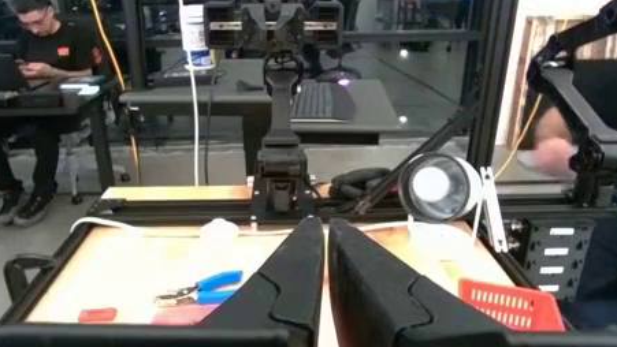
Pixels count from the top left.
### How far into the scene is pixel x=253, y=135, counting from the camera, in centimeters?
126.2 centimeters

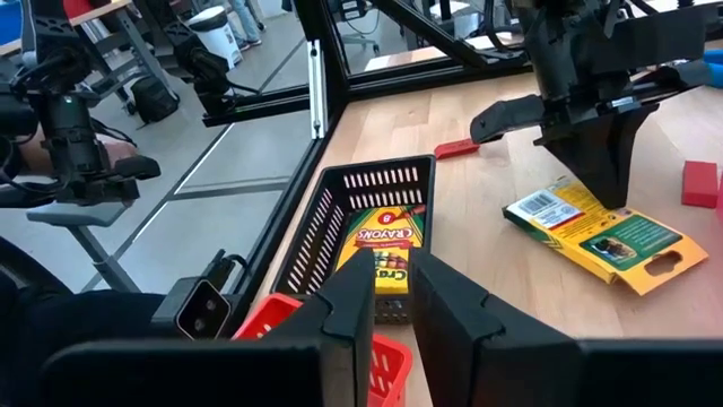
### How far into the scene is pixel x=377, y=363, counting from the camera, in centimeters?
21.3 centimeters

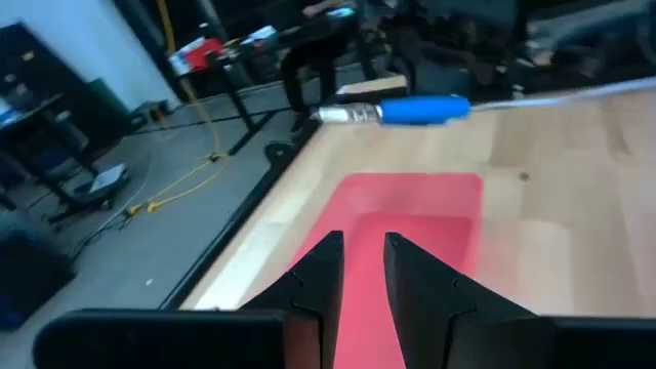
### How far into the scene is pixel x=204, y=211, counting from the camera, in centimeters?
247.5 centimeters

